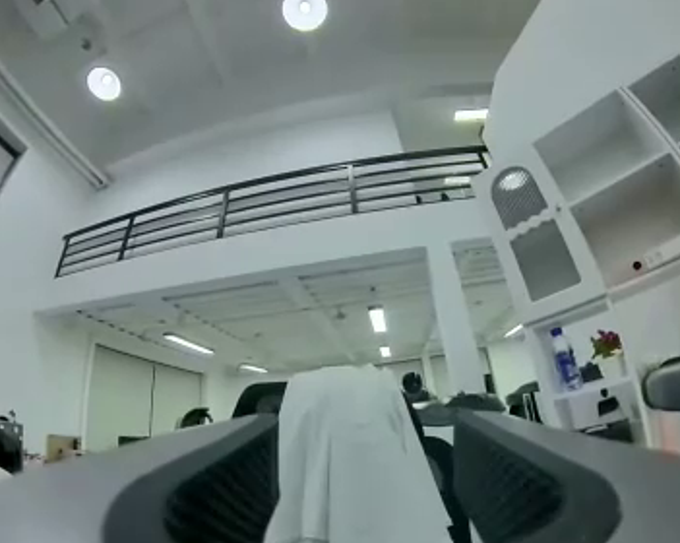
- Which is nearer in depth, the surface at (x=465, y=18) or the surface at (x=241, y=336)?
- The surface at (x=465, y=18)
- Where in the image do you see the cloth, and how far from the camera (in cm)?
- (x=349, y=489), 36 cm
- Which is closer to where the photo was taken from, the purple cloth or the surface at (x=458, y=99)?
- Purple cloth not visible
- Distance of the surface at (x=398, y=33) from the lens?
- About 340 cm
